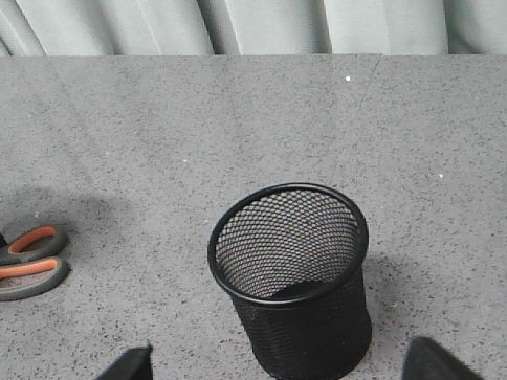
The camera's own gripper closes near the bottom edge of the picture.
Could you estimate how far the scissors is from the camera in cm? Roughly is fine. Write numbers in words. forty-three centimetres
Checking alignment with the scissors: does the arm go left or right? left
